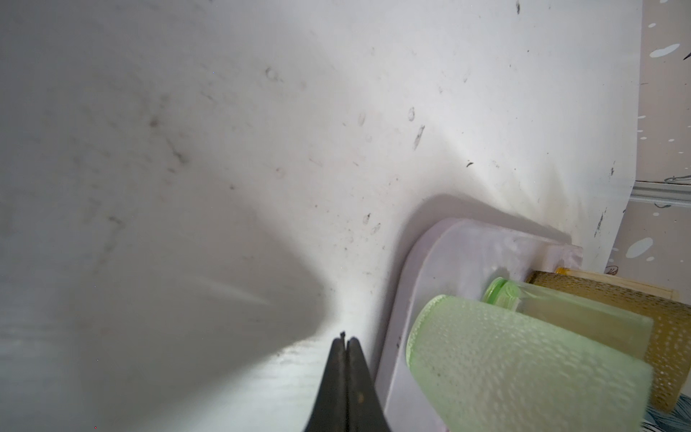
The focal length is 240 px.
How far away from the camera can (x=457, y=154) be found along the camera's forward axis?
0.132 m

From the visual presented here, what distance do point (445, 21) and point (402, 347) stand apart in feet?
0.462

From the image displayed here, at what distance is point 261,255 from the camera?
80 mm

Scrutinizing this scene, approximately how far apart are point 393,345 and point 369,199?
0.221ft

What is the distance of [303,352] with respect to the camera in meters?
0.099

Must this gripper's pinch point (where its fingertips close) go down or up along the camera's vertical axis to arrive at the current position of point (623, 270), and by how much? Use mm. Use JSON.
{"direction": "down", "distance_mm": 99}

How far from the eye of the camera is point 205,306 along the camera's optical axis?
2.86 inches

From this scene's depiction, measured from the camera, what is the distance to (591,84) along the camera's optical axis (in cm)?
25.5

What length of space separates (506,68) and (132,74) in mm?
179

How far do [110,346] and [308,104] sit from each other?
0.267 ft

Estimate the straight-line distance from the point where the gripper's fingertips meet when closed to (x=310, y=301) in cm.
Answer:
2.2

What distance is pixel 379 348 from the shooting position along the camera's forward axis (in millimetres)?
125

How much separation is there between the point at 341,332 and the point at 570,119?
28.7cm

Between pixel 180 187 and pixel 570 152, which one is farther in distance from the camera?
pixel 570 152

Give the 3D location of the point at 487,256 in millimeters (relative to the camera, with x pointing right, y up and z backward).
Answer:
(99, -30, -167)

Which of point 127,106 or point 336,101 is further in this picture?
point 336,101

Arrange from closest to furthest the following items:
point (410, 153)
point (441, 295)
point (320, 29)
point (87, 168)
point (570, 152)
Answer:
point (87, 168)
point (320, 29)
point (410, 153)
point (441, 295)
point (570, 152)

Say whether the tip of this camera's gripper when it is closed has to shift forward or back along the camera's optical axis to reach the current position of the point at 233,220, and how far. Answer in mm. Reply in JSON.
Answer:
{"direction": "back", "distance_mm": 22}

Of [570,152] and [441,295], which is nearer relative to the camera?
[441,295]

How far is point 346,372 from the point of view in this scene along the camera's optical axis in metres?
0.075

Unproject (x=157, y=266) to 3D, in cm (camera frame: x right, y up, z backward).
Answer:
(-4.9, -1.4, -6.3)

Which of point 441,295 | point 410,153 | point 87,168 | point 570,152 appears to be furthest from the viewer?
point 570,152

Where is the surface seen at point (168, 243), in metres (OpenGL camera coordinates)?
(-0.046, -0.008, -0.064)

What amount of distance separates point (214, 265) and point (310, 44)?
0.227 feet

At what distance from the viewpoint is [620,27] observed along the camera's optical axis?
11.03 inches

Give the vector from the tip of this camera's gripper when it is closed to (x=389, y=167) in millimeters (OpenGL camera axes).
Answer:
(20, 68, -10)

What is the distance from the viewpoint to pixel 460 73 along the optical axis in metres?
0.121
